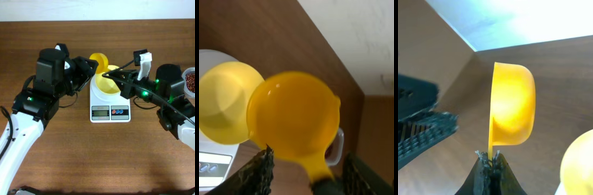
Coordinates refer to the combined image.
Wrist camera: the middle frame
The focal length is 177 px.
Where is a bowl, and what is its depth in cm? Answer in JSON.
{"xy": [218, 103], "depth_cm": 27.5}
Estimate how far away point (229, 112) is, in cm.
29.1
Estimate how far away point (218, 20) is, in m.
0.312
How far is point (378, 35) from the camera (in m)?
0.543
